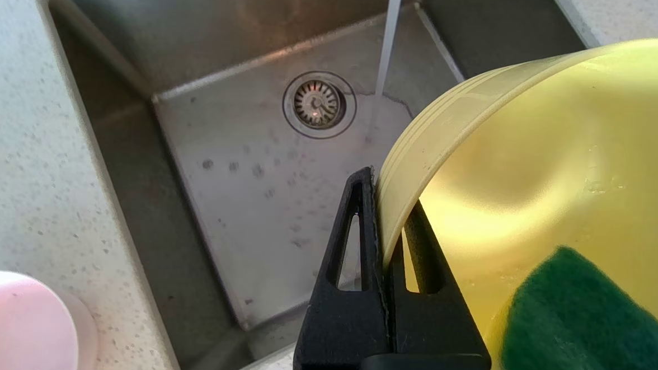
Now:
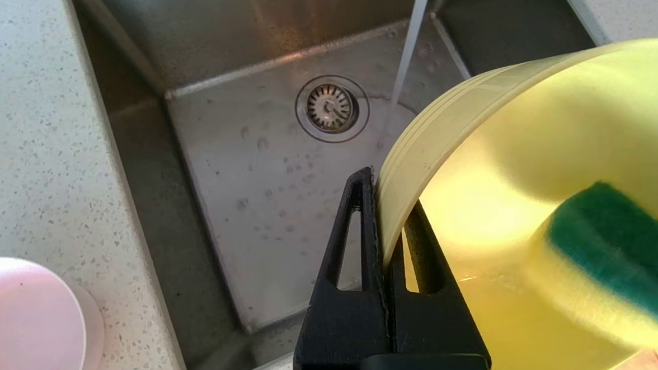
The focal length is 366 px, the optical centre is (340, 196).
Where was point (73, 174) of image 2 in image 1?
[60, 185]
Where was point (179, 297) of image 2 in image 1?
[171, 300]
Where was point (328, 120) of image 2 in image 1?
[316, 116]
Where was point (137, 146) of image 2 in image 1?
[124, 153]
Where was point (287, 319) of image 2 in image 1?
[283, 315]
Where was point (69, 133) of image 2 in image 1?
[54, 144]
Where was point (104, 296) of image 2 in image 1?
[96, 303]
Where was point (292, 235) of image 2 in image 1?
[285, 232]
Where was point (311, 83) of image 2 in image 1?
[298, 80]
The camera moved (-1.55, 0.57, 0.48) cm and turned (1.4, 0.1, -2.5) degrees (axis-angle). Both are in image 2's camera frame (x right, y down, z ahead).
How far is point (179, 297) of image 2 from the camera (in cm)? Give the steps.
In image 1: (171, 300)
Lens distortion: small
With the camera's turn undone = (171, 300) rotated by (-1.4, -0.1, 2.5) degrees = (164, 302)
Parallax in x = 164 - 179 = -15 px
Pixels from centre = 164 - 340 = -176 px
Depth = (focal length × move right - pixels from centre × move ahead) / parallax = (366 × (-1.55) - (-176) × 0.48) / (-15) = (-567.3 - (-84.48)) / (-15) = -482.82 / (-15) = 32.2 cm
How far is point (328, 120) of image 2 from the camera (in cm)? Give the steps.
In image 1: (316, 116)
Lens distortion: small
With the camera's turn undone = (316, 116) rotated by (-1.4, -0.1, 2.5) degrees = (319, 124)
Parallax in x = 319 - 328 = -9 px, too small to triangulate
Depth by eye ≈ 57.0 cm
